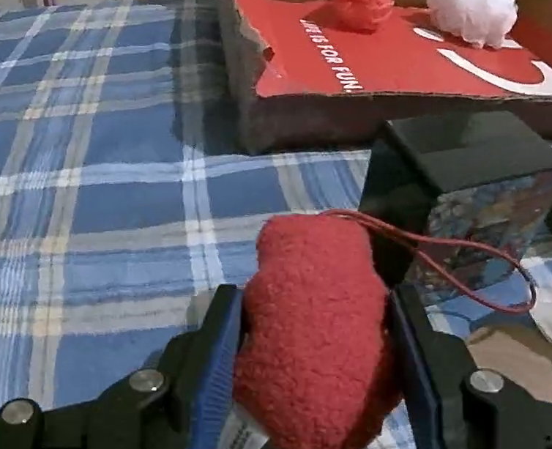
I'd like the distance from the camera to point (x=177, y=291). I need it in cm. A rough figure will do. Leave out the unit. -> 17
Depth of point (x=15, y=351) from the viewer, in cm? A rough figure will do. Leave out the unit. -> 14
quick q: point (x=452, y=240) under 8 centimetres from the cam? -> no
Please tell me the depth of point (x=12, y=113) as seen from the camera. I need it in cm. A rough figure will do. Leave out the unit. -> 25
Compared with point (x=75, y=30), is point (x=146, y=336) farther from the camera? -> no
Is point (x=148, y=310) more than 20 centimetres from where the picture was taken? -> no
distance point (x=146, y=336) and point (x=452, y=240)
I need it in cm. A rough figure will do. Leave out the unit. -> 11
